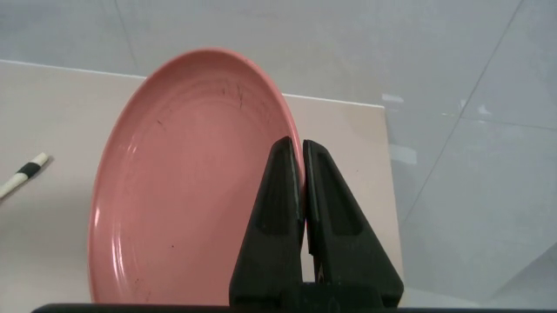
What distance is the point at (544, 36) from the camera at in inches? 19.7 in
What distance is the point at (325, 135) from the camera at in inches? 23.1 in
What distance is the point at (329, 127) from the camera at in inches? 24.0 in
What distance is the point at (231, 72) from the camera at in inches? 6.6 in
What distance is the point at (547, 86) from the camera at in inches? 21.8 in
What distance is the point at (426, 143) from the camera at in inches? 27.2 in
Find the distance between the point at (445, 29) and the camera. Give it in inches. 20.6 in
